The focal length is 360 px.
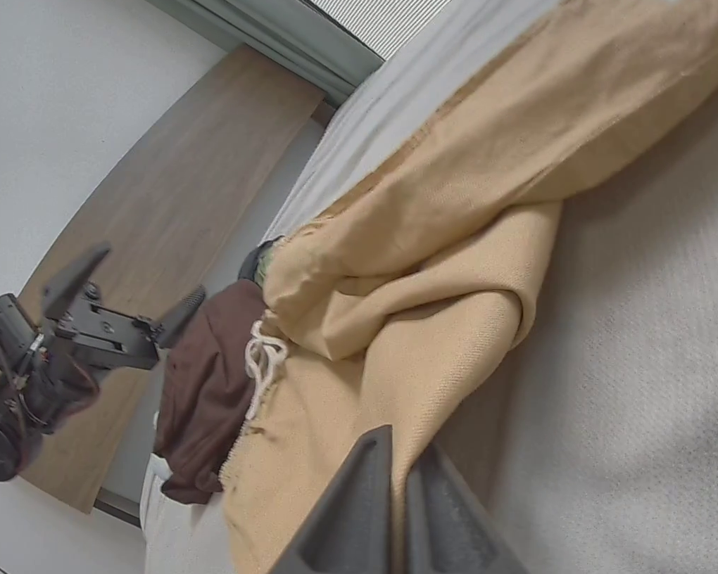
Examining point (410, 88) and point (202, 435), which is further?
point (410, 88)

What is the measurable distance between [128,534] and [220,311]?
25.95 inches

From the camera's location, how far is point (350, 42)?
3.593 feet

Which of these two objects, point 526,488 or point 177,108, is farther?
point 177,108

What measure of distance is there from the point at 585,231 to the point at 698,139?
0.194 feet

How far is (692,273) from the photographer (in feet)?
0.28

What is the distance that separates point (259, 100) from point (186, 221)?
526mm

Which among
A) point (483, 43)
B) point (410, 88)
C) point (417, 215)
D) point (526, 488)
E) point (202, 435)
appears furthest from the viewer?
point (410, 88)

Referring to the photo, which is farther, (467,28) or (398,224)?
(467,28)

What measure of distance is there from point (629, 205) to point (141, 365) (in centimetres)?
36.3

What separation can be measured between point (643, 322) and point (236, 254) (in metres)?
1.05

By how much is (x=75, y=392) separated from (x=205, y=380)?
0.20m

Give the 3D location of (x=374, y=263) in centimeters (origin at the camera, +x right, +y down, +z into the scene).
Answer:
(0.7, -1.1, 17.6)

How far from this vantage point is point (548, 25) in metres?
0.22

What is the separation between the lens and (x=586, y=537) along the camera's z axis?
0.274 feet

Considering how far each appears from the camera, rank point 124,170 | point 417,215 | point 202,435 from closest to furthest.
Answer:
point 417,215
point 202,435
point 124,170

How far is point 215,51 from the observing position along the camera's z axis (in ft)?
4.01

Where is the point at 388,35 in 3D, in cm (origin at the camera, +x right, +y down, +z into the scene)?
(9.0, -89.1, 111.0)

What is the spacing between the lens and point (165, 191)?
3.163 feet

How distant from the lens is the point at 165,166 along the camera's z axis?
3.211ft

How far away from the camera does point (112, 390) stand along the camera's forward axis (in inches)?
31.59

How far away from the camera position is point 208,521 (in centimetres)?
34.2

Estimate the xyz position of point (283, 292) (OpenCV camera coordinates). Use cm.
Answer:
(-4.9, 0.4, 23.8)
